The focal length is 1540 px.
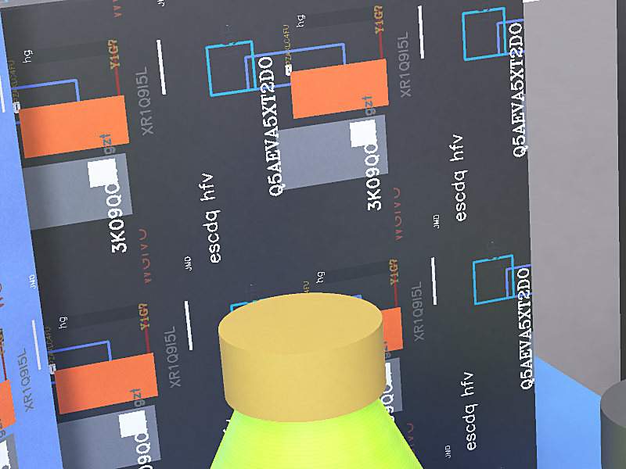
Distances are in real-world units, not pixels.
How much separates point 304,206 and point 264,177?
0.053 feet

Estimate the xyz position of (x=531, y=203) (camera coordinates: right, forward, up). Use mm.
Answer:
(453, 3182, 64)

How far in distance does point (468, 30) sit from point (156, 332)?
0.131 m

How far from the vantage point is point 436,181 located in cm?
47.8

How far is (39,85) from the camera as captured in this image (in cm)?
43.2

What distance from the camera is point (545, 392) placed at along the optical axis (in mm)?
598

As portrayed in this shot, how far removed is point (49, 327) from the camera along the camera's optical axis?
1.485 ft

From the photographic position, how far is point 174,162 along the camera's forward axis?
450 millimetres

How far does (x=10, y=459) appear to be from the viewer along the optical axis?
0.423m

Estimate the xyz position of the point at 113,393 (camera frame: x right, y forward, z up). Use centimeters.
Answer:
(-6.0, 46.5, -4.8)

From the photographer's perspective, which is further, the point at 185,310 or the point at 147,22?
the point at 185,310

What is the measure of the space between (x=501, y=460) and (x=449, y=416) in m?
0.027

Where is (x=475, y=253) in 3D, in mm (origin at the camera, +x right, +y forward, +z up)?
(52, 489, -6)

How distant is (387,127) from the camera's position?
468 mm

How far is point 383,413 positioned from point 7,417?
0.168m

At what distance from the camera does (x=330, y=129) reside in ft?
1.516

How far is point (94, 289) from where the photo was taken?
1.488 ft

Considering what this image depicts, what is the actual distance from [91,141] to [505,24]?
13.1 cm

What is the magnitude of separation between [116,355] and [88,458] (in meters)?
0.034
